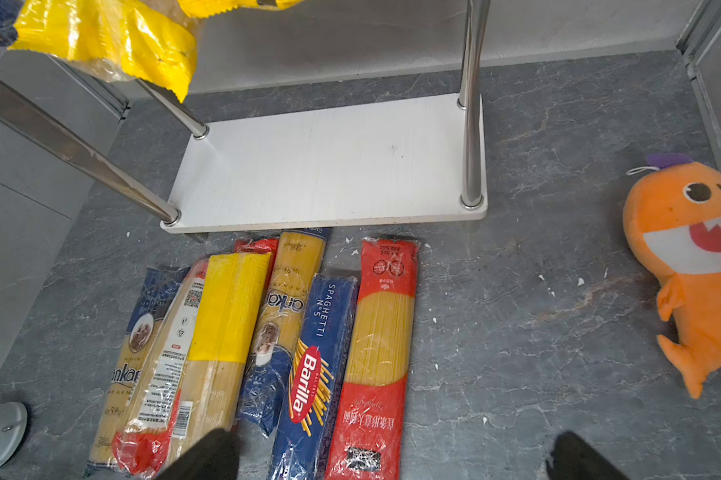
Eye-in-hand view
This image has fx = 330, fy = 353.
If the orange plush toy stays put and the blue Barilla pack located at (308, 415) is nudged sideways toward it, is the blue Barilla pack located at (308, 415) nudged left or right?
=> right
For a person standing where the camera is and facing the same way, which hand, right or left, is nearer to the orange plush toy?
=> right
